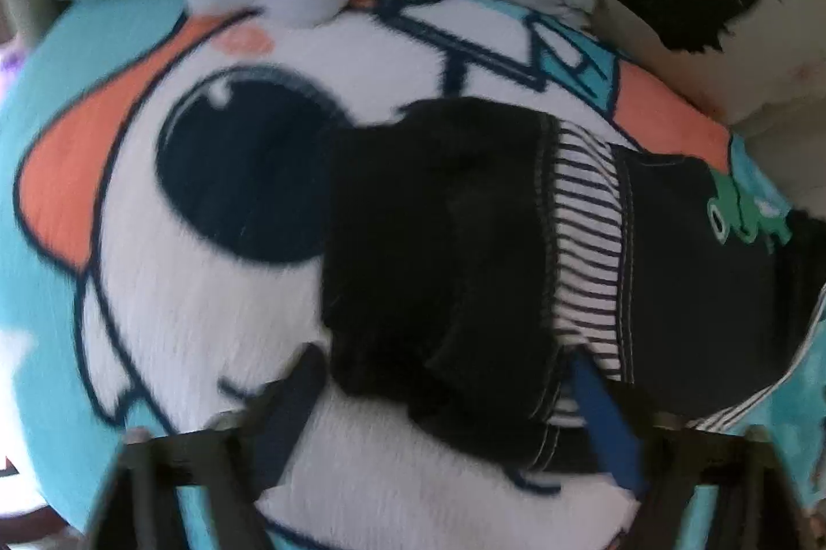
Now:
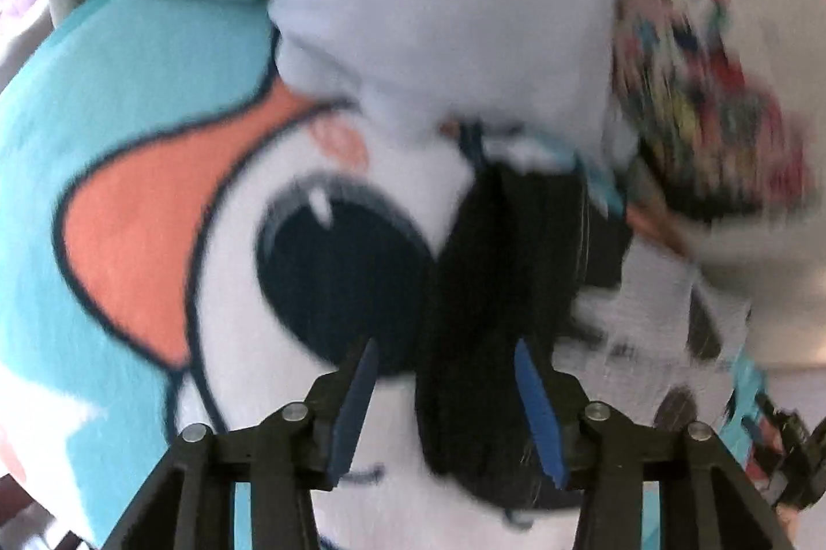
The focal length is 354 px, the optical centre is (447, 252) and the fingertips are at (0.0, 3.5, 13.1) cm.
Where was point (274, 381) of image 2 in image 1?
[161, 271]
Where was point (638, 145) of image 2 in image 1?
out of view
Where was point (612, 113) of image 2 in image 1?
out of view
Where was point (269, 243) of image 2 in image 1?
[168, 135]
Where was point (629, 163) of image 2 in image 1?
[594, 0]
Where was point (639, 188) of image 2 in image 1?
[624, 29]
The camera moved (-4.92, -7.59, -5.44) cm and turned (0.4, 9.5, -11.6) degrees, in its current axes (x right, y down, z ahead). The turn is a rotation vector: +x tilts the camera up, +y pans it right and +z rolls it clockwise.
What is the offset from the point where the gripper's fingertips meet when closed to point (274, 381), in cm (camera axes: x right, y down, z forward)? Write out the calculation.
Match in image 1: (161, 271)
Lens distortion: too large to triangulate
Estimated depth: about 13.9 cm
Right of the camera: about -7.8 cm
Down from the camera: about 5.9 cm
Offset = (right, down, depth) - fingertips = (-7.8, 5.9, 13.9) - (0.0, 3.5, 13.1) = (-7.8, 2.4, 0.8) cm
Is that point where the fingertips would close? no
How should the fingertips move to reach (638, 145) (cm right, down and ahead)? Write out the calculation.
Match in image 1: out of view, so can't triangulate
Estimated depth: about 22.2 cm
Right of the camera: about 13.9 cm
Down from the camera: about -7.7 cm
Offset = (right, down, depth) - fingertips = (13.9, -7.7, 22.2) - (0.0, 3.5, 13.1) = (13.9, -11.2, 9.1) cm
Is that point where the fingertips would close? no
